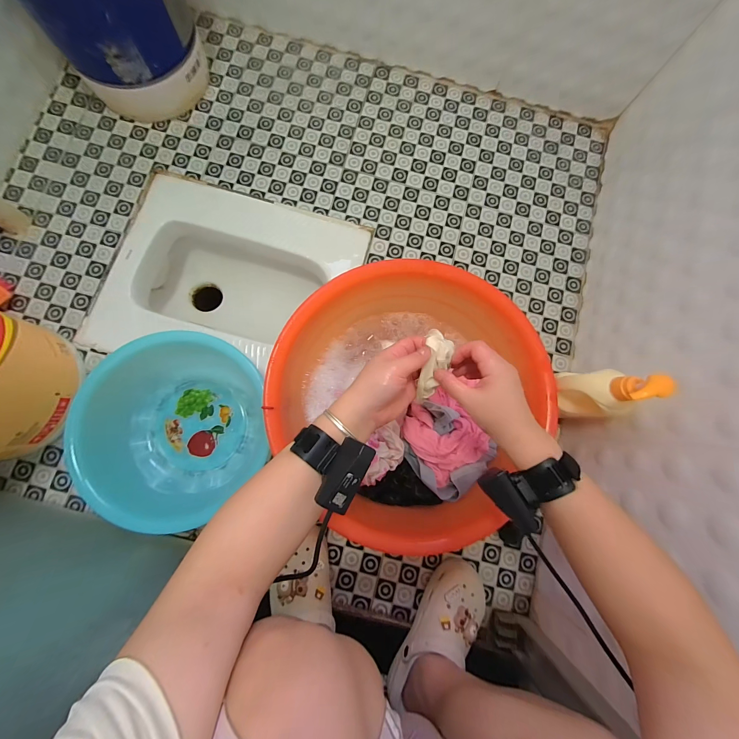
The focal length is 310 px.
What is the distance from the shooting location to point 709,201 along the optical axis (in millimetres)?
471

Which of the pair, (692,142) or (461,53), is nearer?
(692,142)

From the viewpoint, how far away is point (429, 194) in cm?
74.0

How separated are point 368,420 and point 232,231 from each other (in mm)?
604

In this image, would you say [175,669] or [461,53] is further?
[461,53]

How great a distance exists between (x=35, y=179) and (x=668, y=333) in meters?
1.28

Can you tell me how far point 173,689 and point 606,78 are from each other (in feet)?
4.00

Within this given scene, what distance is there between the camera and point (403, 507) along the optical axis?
57.5 centimetres

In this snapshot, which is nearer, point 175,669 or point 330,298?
point 175,669

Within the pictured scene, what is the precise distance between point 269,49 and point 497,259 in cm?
78.2

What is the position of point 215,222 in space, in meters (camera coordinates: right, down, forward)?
(-0.350, -0.333, 0.709)

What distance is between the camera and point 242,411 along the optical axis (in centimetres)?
64.1

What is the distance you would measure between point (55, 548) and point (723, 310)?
103.6cm

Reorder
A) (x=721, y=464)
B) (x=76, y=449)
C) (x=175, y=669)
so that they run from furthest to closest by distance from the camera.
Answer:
(x=76, y=449) → (x=721, y=464) → (x=175, y=669)

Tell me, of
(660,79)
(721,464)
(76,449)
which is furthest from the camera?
(660,79)

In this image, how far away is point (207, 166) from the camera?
72.6 centimetres

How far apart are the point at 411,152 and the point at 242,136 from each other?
0.41 meters

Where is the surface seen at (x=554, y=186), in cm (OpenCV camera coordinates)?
(45.7, -45.1, 76.9)

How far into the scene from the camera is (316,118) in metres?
0.76

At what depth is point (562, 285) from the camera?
0.72 metres

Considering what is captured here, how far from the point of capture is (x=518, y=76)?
0.76 meters

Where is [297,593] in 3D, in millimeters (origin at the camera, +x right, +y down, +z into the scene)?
(-119, 368, 514)

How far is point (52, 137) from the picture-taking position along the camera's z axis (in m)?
0.71
